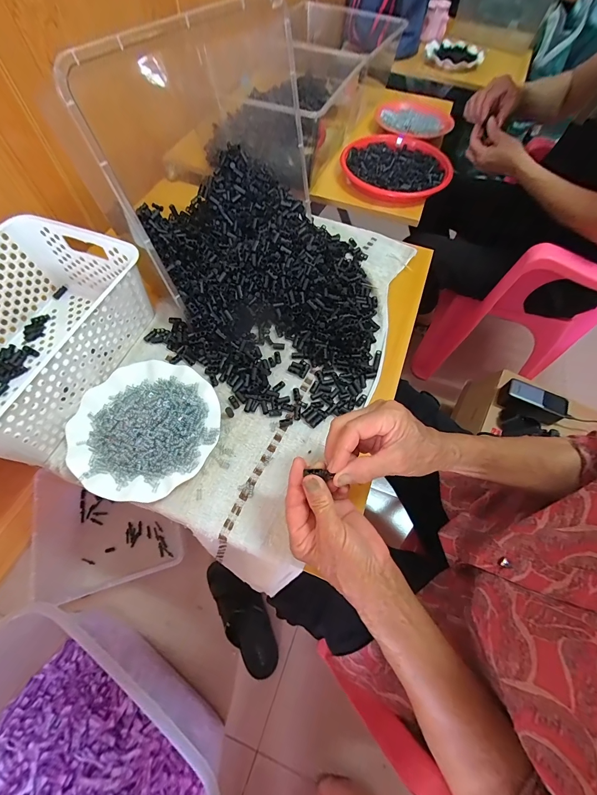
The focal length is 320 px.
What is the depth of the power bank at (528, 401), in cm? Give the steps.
Opposite edges: (497, 396), (568, 407)
True span ≈ 17.1 cm
Apparent span = √((568 - 497)² + (407 - 396)²) = 72 px
Distance = focal length × true span / apparent span = 320 × 17.1 / 72 = 76.0 cm
